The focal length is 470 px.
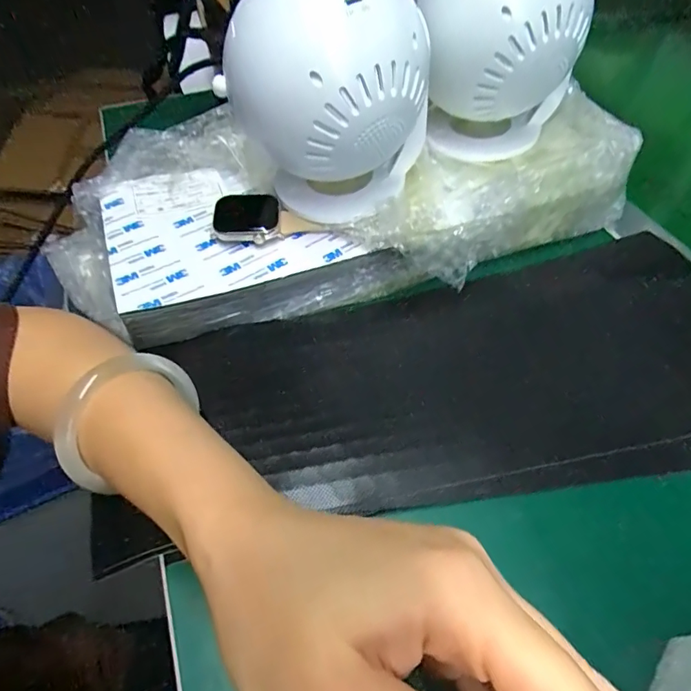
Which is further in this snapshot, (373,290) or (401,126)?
(373,290)

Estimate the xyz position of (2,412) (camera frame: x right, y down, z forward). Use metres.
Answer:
(-0.168, 0.033, 0.232)

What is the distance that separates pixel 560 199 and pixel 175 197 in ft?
0.842

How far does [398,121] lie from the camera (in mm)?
245

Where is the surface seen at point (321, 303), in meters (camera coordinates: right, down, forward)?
(-0.015, -0.027, 0.303)

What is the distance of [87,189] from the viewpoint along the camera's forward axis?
1.009ft

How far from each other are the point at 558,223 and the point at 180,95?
39.8cm

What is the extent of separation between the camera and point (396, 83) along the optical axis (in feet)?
0.743

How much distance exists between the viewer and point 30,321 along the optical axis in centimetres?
24.0

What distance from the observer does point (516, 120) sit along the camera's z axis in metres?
0.343

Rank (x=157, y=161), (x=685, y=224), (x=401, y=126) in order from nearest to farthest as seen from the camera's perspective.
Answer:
1. (x=401, y=126)
2. (x=157, y=161)
3. (x=685, y=224)

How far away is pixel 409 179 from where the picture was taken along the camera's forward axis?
31.2cm

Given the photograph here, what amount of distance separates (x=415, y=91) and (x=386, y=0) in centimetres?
5.4

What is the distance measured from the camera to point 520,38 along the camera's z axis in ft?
0.847

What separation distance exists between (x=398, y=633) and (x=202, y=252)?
0.244 meters

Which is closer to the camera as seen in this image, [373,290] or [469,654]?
[469,654]

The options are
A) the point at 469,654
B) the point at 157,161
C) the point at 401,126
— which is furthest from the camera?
the point at 157,161

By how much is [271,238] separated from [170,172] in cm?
10.3

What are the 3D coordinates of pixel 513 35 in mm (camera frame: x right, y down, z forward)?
(91, -169, 257)

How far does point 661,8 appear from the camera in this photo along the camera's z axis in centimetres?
73.1

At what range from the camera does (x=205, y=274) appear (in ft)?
0.921

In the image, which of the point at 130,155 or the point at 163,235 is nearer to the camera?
the point at 163,235

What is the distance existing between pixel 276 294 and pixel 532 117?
23.0 cm
